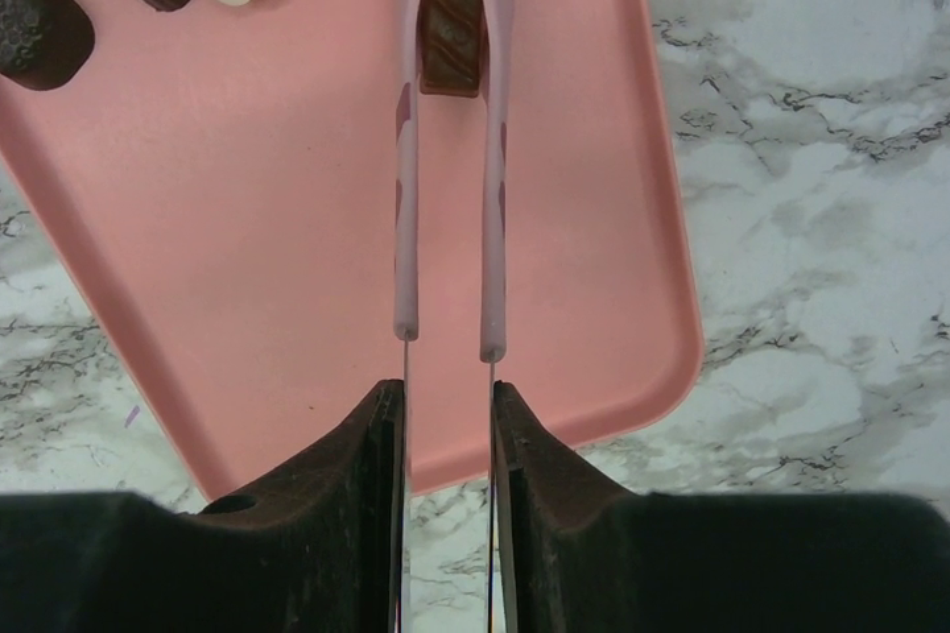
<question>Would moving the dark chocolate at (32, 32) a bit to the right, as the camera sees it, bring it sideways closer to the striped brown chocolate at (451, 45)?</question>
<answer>yes</answer>
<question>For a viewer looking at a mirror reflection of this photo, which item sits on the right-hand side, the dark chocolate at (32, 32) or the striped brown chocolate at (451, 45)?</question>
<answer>the dark chocolate</answer>
